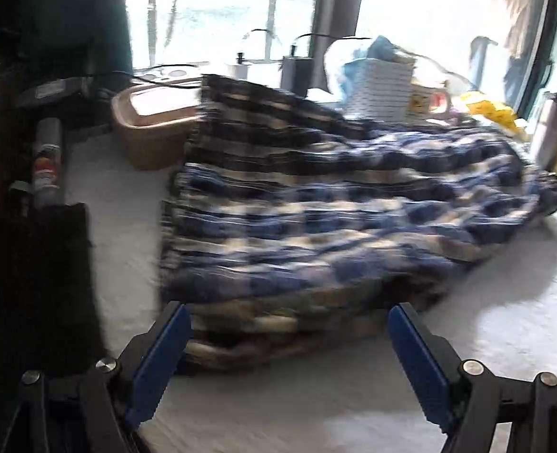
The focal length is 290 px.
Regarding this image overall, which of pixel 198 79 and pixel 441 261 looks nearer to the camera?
pixel 441 261

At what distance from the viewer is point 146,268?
191 millimetres

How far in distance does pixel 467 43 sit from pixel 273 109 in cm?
190.1

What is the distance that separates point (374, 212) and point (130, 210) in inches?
8.31

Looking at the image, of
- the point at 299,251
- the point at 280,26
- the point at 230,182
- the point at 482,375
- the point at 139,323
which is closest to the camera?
the point at 482,375

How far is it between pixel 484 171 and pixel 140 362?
0.338 meters

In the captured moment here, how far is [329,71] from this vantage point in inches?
16.50

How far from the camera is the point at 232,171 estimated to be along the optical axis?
0.844 feet

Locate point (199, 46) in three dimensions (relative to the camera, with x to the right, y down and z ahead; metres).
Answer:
(-0.504, -1.126, 1.550)

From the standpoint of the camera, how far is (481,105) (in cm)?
46.4

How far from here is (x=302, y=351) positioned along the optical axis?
0.487ft

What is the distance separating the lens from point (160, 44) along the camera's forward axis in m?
1.431

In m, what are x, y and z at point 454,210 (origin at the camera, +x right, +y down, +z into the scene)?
(0.158, -0.014, 0.229)

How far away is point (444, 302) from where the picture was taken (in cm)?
18.6

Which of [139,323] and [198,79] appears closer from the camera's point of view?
[139,323]

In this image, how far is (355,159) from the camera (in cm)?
26.7

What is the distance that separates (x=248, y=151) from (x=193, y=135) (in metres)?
0.056

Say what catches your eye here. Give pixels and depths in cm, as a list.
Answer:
- white quilted table cover (293, 437): 11.8 cm
- tan tub (154, 127): 24.9 cm
